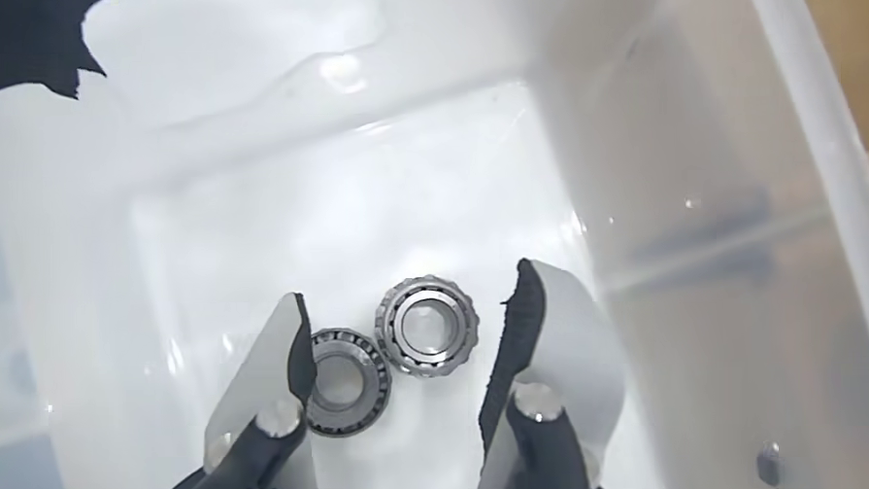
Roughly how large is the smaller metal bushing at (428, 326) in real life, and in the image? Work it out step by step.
Physical span ≈ 3.6 cm
Endpoints: (376, 326), (477, 326)
Span in pixels = 477 − 376 = 101 px
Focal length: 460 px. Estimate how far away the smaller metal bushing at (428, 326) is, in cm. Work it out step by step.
Distance = focal length × physical span ÷ span in pixels = 460 × 3.6 ÷ 101 = 16.4 cm
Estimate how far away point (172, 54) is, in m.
0.12
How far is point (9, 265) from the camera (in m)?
0.17
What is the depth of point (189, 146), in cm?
16.4
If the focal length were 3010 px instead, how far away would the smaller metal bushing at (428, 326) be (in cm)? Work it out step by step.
Distance = focal length × physical span ÷ span in pixels = 3010 × 3.6 ÷ 101 = 107.3 cm
